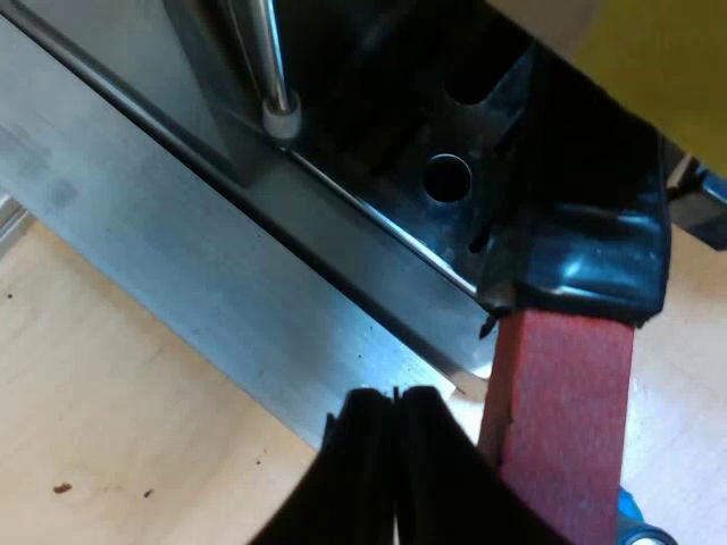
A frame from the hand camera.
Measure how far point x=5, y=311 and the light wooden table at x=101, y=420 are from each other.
About 64 millimetres.
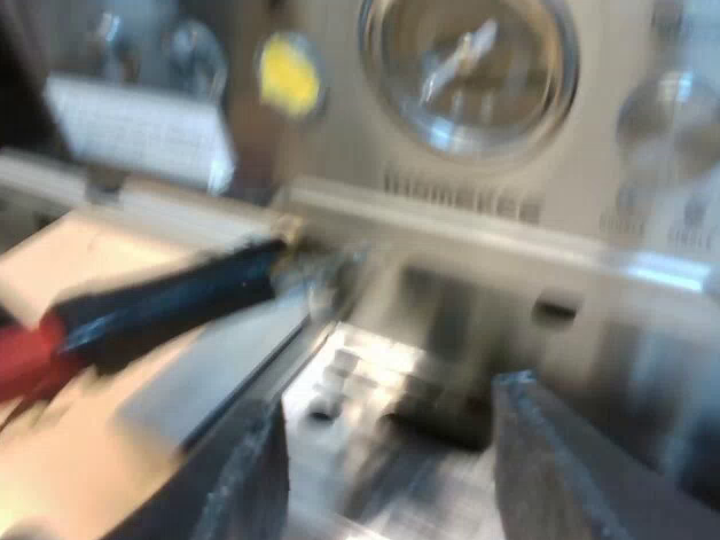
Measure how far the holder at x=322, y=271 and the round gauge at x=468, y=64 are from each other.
About 243 millimetres.
